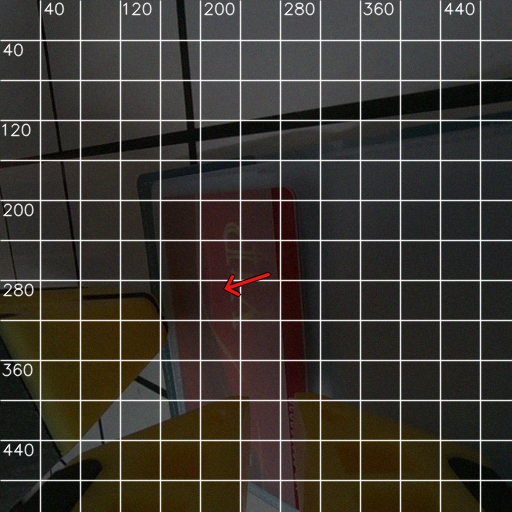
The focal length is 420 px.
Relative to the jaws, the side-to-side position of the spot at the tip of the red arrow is 12 mm to the left.
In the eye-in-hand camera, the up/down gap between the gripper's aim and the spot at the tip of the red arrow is 14 mm up.
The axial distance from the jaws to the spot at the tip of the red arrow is 32 mm.
